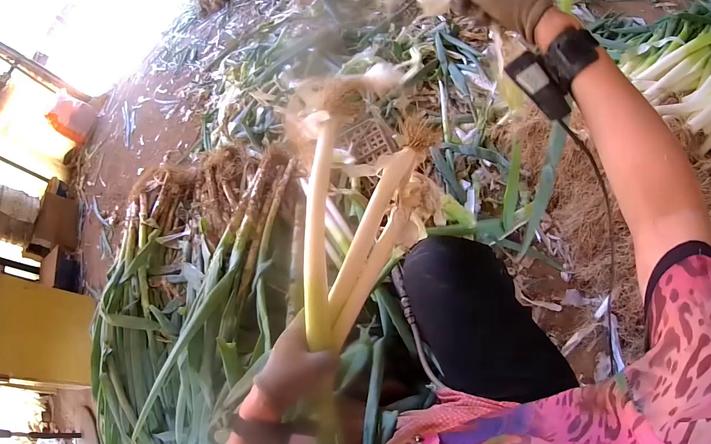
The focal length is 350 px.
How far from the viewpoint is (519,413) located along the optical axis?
0.989 ft

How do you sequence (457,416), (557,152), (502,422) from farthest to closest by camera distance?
(557,152)
(457,416)
(502,422)

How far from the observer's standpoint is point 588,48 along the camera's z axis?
22.4 cm

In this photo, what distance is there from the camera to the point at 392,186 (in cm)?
45.1

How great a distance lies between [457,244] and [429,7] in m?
0.38

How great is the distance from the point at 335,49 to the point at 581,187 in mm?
1144

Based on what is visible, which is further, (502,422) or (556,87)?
(502,422)

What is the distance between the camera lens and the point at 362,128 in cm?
92.0

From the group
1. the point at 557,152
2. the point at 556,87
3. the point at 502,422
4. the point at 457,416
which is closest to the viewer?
the point at 556,87

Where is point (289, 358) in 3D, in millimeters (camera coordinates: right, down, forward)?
(-72, 150, 353)

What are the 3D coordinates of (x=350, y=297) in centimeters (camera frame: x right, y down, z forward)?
(-0.6, 9.6, 43.4)

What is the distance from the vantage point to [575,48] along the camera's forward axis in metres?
0.23

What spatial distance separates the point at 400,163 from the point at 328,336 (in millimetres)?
238

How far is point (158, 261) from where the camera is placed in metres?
0.92

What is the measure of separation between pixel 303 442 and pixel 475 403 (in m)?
0.25

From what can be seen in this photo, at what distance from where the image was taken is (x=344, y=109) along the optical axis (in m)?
1.20

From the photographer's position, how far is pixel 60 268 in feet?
6.28

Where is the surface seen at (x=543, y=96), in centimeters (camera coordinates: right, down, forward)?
(17.8, -12.3, 27.7)

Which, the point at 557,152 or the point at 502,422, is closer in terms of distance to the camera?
the point at 502,422

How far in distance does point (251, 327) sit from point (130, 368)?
1.286ft

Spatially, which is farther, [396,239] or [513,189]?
[513,189]

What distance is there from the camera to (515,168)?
545 millimetres

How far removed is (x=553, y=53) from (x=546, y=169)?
0.38 meters
